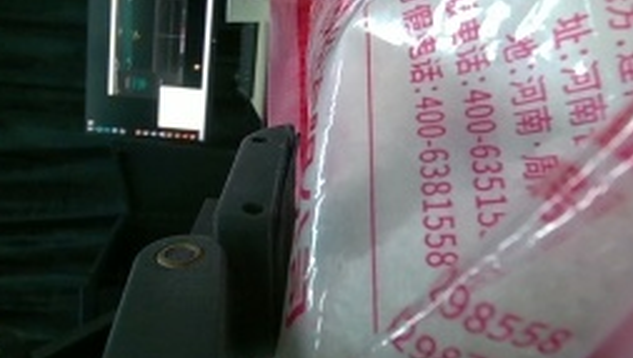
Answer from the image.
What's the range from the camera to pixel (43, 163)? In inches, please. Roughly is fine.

79 inches

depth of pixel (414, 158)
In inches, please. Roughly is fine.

3 inches

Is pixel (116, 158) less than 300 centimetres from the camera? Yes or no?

yes

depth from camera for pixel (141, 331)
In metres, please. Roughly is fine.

0.06 metres

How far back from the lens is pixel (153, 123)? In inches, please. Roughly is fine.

67 inches

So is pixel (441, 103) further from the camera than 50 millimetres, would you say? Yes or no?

yes

